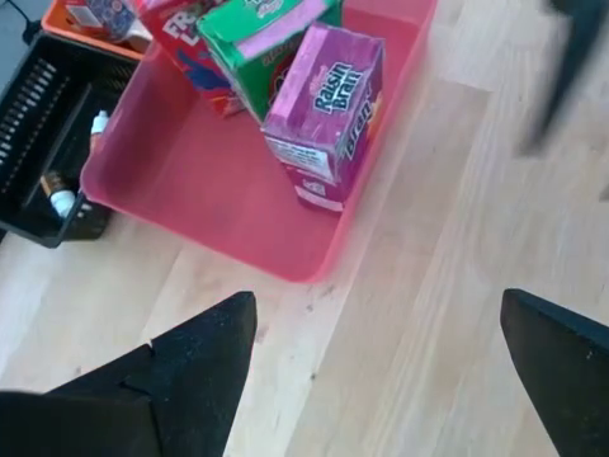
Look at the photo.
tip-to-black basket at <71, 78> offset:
Left: 9.7 inches, up: 2.4 inches, forward: 11.3 inches
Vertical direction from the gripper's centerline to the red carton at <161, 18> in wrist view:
Up
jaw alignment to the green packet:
Left: 2.3 inches, up: 3.3 inches
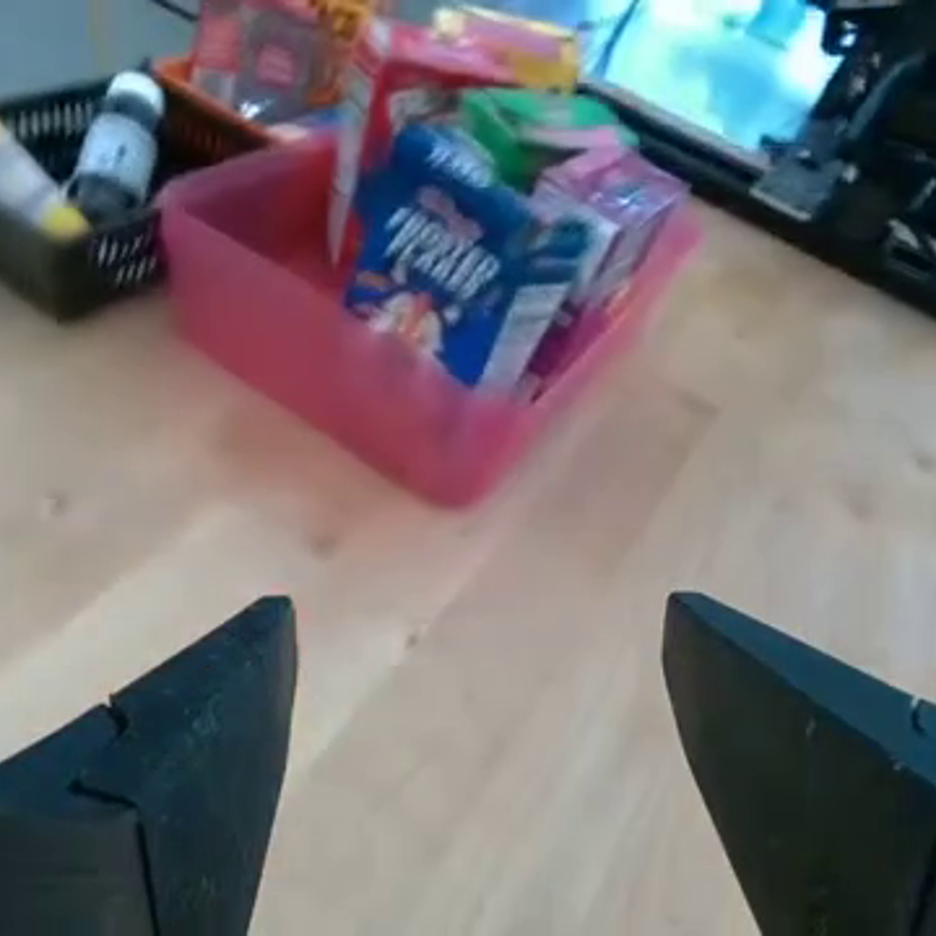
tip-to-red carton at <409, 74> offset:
Left: 0.2 inches, up: 3.8 inches, forward: 12.9 inches
